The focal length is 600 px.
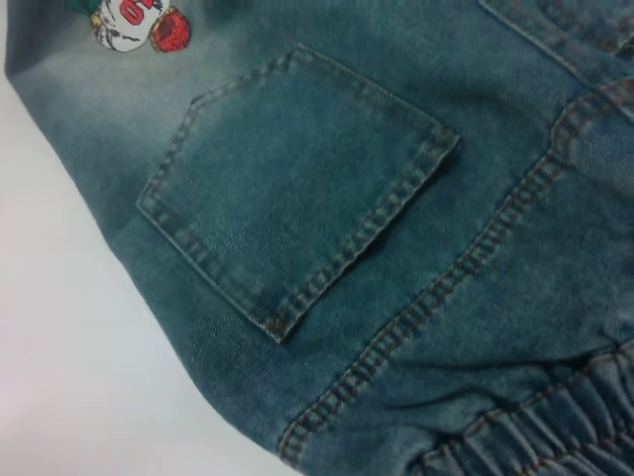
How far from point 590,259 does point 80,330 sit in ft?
0.767

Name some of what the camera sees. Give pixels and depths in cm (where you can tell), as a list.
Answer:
- back pocket (298, 188): 28.3 cm
- waistband (554, 426)

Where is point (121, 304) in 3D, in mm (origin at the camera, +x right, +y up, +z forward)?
(-99, -32, 295)

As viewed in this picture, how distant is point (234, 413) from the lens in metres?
0.253

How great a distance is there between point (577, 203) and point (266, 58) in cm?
17.7

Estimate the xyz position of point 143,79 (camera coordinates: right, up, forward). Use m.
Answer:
(-0.104, 0.092, 0.348)

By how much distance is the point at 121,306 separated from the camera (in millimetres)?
295

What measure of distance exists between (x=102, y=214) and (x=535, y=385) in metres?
0.229

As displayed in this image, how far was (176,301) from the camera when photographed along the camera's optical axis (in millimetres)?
284

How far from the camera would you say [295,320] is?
260mm

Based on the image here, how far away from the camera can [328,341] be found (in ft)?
0.831

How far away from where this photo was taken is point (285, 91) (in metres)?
0.307

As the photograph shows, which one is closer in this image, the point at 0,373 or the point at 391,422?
the point at 391,422

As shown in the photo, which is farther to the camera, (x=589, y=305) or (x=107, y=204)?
(x=107, y=204)

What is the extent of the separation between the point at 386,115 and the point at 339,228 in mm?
59

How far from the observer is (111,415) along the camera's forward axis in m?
0.274

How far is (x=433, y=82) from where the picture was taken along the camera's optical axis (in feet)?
0.893
